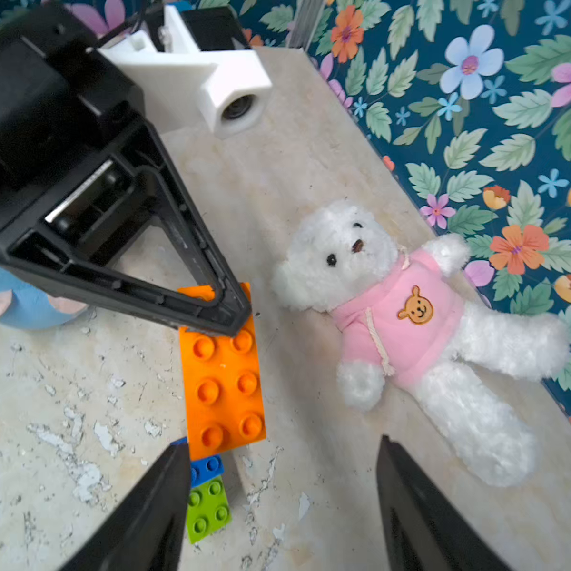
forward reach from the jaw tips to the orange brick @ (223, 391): 3.3 centimetres
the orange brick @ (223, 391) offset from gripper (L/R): left by 2.1 centimetres
